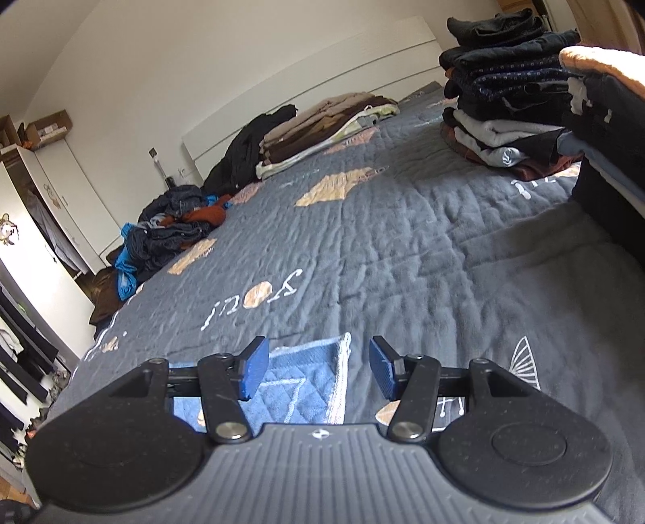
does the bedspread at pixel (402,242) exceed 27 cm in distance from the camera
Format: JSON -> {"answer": true}
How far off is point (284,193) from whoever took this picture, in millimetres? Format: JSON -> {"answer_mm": 999}
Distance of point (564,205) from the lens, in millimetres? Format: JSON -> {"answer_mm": 277}
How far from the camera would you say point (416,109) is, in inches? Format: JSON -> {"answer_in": 46.3}
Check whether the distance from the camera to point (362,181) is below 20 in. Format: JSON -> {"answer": false}
